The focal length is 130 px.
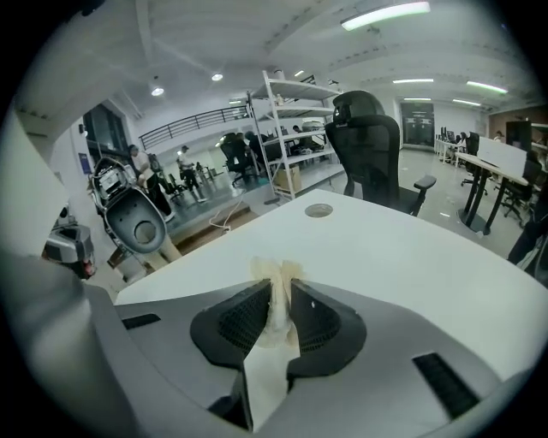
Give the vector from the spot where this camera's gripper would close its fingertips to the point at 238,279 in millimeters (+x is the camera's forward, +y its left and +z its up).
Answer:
(59, 50, -32)

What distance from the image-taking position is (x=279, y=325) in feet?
0.314

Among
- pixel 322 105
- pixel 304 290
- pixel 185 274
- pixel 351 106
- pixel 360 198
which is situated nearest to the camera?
pixel 304 290

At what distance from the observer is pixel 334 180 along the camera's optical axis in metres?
2.480

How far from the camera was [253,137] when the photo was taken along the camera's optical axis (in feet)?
8.685

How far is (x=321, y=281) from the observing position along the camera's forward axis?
137mm

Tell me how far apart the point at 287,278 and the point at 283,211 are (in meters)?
0.200

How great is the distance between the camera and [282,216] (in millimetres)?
280

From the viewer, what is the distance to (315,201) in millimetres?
304

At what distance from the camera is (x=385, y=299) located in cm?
9.6

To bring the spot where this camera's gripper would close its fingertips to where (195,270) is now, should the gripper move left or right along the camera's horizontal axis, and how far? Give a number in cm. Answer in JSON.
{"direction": "left", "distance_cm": 14.0}

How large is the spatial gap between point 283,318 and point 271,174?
2471 millimetres

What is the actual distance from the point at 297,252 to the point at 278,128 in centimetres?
187.9

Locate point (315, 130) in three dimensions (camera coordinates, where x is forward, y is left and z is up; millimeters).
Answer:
(2197, -698, 1717)

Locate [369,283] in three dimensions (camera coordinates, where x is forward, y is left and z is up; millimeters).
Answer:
(117, -99, -72)

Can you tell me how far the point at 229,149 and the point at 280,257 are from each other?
10.593ft

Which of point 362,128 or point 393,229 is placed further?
point 362,128

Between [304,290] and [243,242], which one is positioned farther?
[243,242]

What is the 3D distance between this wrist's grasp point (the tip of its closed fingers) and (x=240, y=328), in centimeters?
4.8

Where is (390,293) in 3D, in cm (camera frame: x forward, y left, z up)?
(9.8, -11.5, -7.9)

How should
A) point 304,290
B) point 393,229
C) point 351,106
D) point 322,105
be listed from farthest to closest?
1. point 322,105
2. point 351,106
3. point 393,229
4. point 304,290

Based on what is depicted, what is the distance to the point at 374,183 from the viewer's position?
0.606 meters

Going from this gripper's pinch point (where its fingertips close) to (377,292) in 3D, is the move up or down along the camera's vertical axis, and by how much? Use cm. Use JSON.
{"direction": "down", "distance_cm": 2.5}

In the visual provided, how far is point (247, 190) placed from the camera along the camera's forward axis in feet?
8.366

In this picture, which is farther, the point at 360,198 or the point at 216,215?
the point at 216,215

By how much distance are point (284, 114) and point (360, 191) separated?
1.919 m

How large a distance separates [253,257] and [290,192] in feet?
6.378
